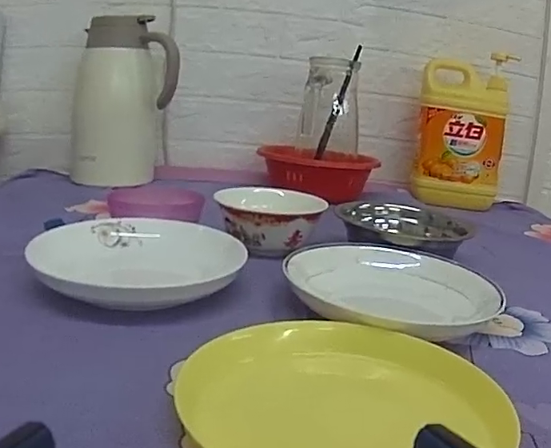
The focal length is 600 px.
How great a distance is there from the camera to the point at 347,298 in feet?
1.518

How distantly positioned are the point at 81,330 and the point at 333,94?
53.1 centimetres

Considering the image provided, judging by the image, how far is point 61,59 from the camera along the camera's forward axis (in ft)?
2.992

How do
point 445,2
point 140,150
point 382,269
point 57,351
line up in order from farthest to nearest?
1. point 445,2
2. point 140,150
3. point 382,269
4. point 57,351

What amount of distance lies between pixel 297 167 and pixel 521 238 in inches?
12.36

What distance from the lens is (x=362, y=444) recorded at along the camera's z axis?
28.0cm

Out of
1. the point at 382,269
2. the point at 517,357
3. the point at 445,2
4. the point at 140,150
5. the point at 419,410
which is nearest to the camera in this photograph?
the point at 419,410

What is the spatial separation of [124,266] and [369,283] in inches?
8.11

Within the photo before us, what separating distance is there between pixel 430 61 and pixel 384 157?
7.39 inches

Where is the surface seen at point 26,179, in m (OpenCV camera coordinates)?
(-0.371, -0.073, 0.841)

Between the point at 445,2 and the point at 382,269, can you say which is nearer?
the point at 382,269

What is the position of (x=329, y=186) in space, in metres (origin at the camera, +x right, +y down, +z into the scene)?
(0.075, -0.053, 0.822)

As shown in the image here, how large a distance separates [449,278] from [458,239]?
5.4cm

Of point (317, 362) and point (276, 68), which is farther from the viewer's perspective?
point (276, 68)

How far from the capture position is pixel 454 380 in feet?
1.088

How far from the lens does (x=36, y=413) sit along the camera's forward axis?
27.4 cm

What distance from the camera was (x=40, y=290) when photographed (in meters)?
0.432

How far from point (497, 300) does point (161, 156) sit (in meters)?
0.668

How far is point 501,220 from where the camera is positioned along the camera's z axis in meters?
0.860

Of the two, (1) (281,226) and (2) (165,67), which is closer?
(1) (281,226)

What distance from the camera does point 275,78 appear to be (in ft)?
3.140

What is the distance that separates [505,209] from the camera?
95.6cm

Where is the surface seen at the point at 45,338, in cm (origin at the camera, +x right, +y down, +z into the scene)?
(-14.7, 7.1, 35.6)
